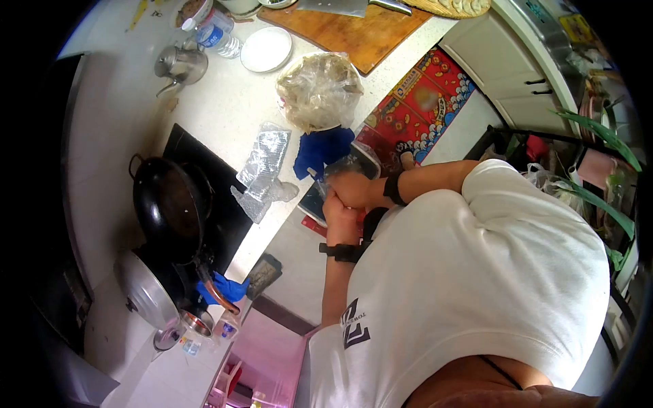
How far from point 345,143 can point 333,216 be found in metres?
0.192

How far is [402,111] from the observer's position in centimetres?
112.8

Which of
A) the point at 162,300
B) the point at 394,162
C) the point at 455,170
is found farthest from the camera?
the point at 394,162

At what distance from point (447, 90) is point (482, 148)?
456 mm

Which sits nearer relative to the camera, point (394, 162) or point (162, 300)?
point (162, 300)

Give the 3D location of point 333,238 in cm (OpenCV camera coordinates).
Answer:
(0.1, 4.2, 44.4)

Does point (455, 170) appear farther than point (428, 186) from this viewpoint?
No

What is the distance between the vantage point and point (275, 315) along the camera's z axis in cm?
224.3

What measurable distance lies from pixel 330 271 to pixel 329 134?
0.320 metres

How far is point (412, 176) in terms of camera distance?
13.84 inches

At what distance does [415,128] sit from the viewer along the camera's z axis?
3.830 feet

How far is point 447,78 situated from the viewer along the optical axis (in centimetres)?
100.5

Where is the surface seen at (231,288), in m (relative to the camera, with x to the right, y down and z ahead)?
(-0.400, 0.275, 0.725)

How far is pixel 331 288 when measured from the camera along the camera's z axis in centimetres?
43.4

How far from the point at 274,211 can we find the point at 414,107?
1099 millimetres

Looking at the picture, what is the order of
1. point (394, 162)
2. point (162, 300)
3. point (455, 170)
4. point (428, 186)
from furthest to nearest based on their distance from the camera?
point (394, 162), point (162, 300), point (428, 186), point (455, 170)

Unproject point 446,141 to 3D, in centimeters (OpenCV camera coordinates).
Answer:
(75.3, -51.3, 118.5)

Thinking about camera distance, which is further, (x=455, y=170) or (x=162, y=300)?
(x=162, y=300)

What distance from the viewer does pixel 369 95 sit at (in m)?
0.449

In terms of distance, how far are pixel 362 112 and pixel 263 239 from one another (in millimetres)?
470

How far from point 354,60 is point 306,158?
0.282 m

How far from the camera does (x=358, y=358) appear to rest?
190 mm

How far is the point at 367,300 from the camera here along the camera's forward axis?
0.237 metres
